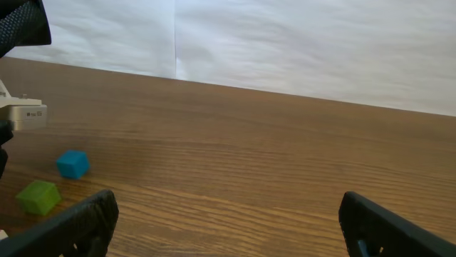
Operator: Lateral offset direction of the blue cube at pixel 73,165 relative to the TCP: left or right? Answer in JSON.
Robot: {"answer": "left"}
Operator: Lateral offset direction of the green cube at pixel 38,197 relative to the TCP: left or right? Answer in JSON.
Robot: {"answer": "left"}
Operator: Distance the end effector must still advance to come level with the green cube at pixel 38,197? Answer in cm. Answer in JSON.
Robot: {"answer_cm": 11.5}
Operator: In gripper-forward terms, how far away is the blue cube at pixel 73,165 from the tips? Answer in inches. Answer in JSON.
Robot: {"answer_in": 6.9}
